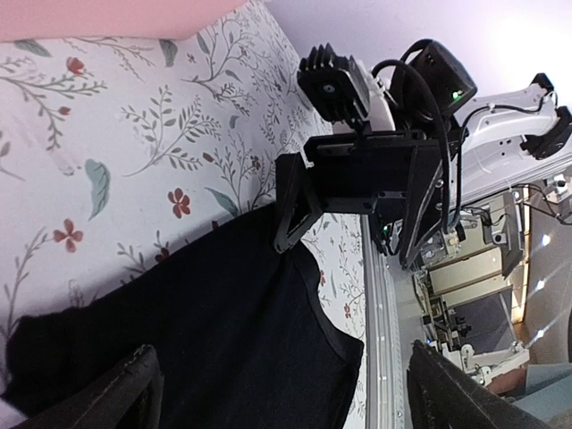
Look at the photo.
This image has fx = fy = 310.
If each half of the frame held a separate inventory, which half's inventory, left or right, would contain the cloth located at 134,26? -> left
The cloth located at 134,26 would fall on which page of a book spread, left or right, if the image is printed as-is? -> left
